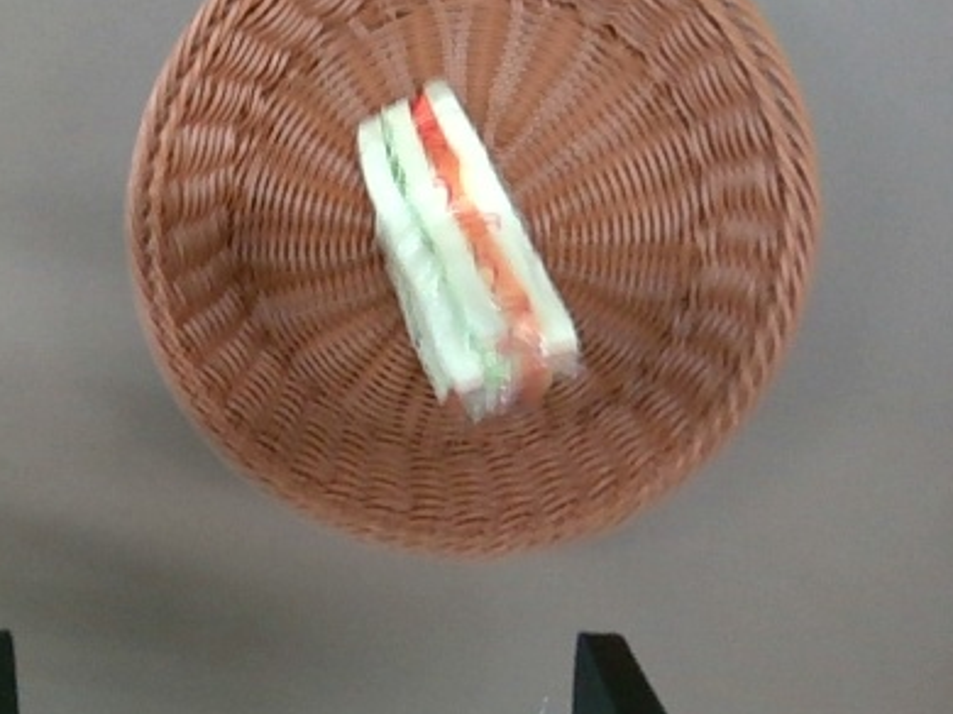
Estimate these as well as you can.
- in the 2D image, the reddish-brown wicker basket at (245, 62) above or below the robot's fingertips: above
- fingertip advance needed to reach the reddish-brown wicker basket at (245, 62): 27.8 centimetres
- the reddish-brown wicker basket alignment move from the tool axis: 4.2 centimetres left, then 13.1 centimetres up
